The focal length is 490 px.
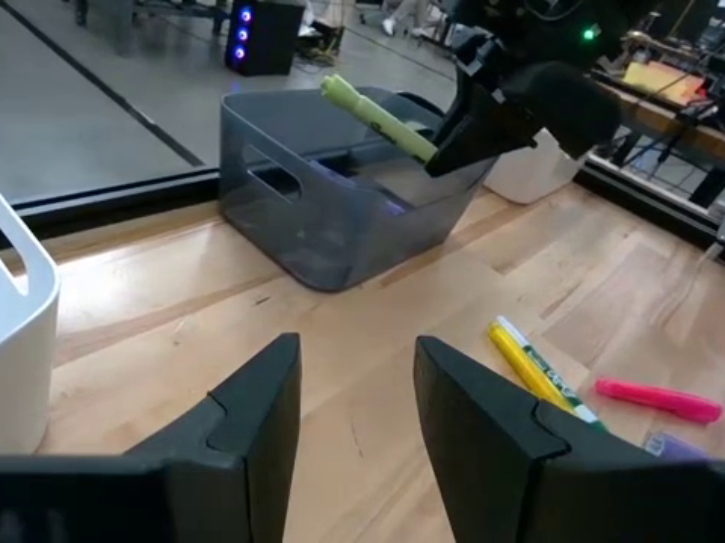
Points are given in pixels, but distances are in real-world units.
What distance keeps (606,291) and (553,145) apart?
0.151m

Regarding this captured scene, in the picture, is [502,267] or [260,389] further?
[502,267]

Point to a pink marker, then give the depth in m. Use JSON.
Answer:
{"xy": [659, 398], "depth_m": 0.331}

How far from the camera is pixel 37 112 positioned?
2221mm

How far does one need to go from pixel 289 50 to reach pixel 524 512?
12.412ft

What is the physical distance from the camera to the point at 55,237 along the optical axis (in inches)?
11.33

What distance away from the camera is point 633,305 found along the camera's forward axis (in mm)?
445

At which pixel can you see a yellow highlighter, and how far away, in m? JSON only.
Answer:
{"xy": [529, 370], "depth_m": 0.314}

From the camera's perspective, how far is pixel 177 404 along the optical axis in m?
0.224

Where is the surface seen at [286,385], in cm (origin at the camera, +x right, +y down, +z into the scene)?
(-1.3, 1.9, 8.0)

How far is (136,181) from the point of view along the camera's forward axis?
1.107 ft

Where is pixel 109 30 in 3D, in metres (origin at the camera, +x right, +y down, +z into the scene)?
(-1.876, -1.788, 3.467)

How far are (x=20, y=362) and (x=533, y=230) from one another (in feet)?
1.533

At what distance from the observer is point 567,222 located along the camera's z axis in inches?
21.98

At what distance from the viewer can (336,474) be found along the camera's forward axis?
22.3cm

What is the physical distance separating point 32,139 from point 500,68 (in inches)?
91.48

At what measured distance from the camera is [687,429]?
0.330 meters

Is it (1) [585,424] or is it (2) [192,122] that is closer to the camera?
(1) [585,424]
